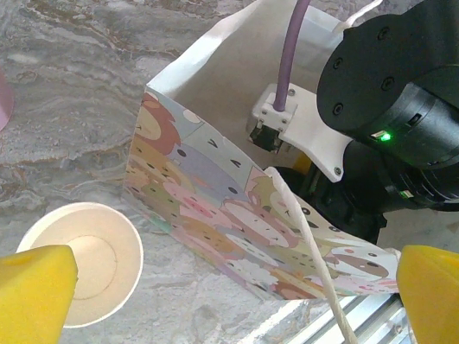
Query: Is the printed paper bag @ x=201, y=188 inside 6 centimetres of the manipulator's finger tips?
Result: nope
